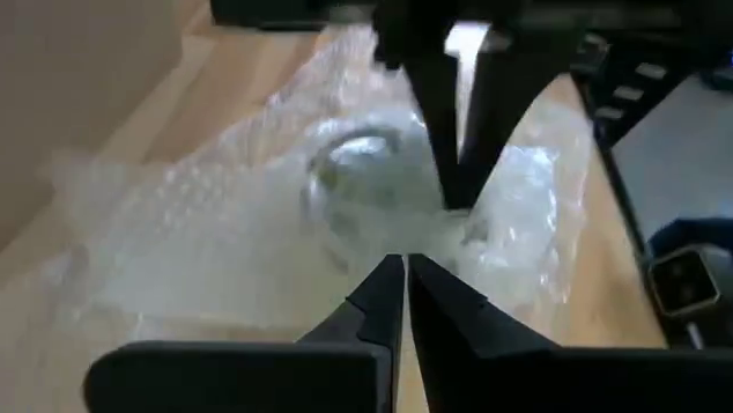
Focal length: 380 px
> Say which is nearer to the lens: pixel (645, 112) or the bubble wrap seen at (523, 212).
The bubble wrap seen at (523, 212)
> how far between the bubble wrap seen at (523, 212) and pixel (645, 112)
~48.4 centimetres
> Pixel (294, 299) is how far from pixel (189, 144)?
~16.1 centimetres
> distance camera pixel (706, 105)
~198.0 centimetres
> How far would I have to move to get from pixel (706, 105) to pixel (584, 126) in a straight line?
~225.9 centimetres
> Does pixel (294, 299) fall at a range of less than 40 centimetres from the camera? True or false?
True
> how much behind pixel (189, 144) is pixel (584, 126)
~11.9 centimetres
